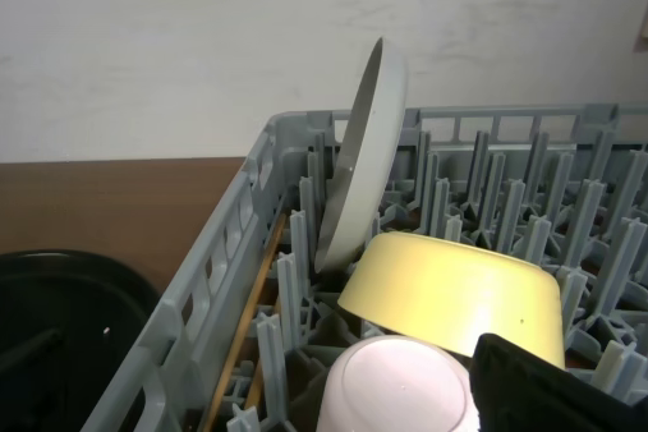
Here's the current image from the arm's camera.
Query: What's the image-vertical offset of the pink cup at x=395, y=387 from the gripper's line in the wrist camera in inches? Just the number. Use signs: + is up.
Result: -2.2
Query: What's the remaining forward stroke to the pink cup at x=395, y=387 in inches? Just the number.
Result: 1.5
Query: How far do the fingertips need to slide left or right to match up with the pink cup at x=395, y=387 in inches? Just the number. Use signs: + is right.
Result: 1.8
